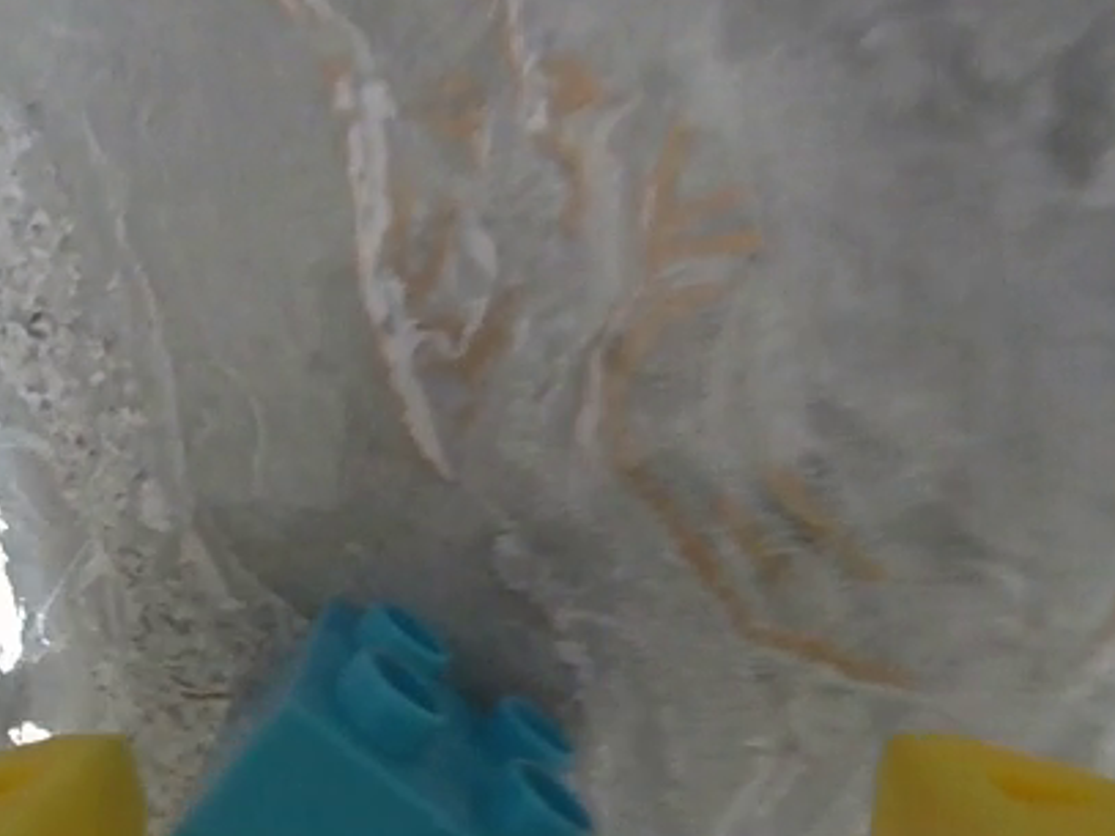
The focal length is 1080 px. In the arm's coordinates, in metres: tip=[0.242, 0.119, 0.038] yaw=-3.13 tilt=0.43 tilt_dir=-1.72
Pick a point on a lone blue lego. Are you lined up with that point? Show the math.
Lone blue lego: at (382, 829)
Where the gripper would land: (505, 795)
Gap right in the picture ~ -0.010 m
Gap up in the picture ~ 0.001 m
Picture right, in the arm's axes = (cos(yaw), sin(yaw)) = (cos(-3.13), sin(-3.13)) = (-1.000, -0.012)
Picture up, in the arm's axes = (-sin(yaw), cos(yaw)) = (0.012, -1.000)
Move = gap right * picture right + gap up * picture up = -0.010 * (-1.000, -0.012) + 0.001 * (0.012, -1.000) = (0.010, -0.001) m
Target = tip + move = (0.242, 0.119) + (0.010, -0.001) = (0.252, 0.118) m
Distance to move = sqrt(0.010**2 + (-0.001)**2) = 0.010 m
Lined up (within 0.02 m)? 0.010 < 0.02, so yes
